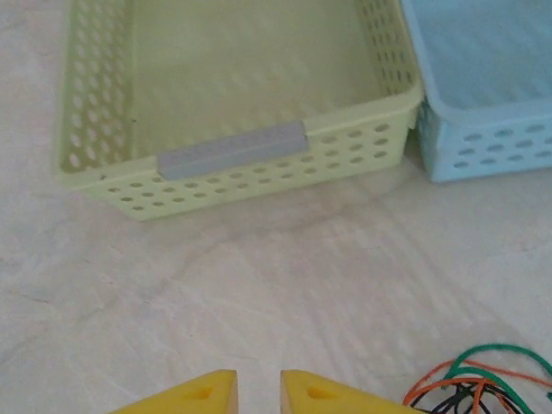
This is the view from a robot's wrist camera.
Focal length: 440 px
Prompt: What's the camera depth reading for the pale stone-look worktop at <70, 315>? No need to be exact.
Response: 30 cm

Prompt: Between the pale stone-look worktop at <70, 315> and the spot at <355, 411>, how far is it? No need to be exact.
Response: 28 cm

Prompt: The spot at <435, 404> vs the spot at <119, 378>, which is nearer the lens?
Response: the spot at <435, 404>

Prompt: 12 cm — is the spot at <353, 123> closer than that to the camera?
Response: no

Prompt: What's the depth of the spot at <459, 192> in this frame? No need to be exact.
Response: 28 cm

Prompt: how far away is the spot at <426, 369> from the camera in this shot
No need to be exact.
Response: 24 cm

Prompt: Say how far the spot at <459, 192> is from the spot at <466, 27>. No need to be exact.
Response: 13 cm

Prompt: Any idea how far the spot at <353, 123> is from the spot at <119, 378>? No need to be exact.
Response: 21 cm

